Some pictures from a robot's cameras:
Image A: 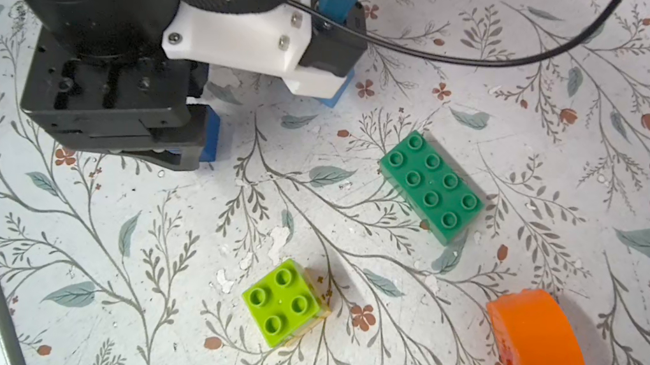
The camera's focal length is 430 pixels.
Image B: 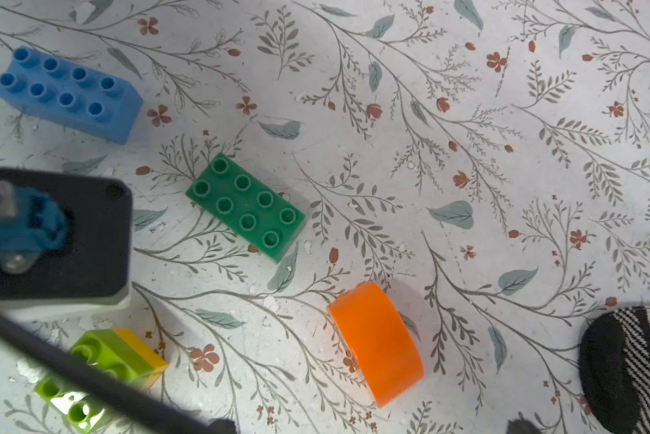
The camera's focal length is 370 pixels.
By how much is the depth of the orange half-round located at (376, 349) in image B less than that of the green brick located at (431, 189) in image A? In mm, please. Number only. 68
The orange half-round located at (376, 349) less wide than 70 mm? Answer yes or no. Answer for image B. Yes.
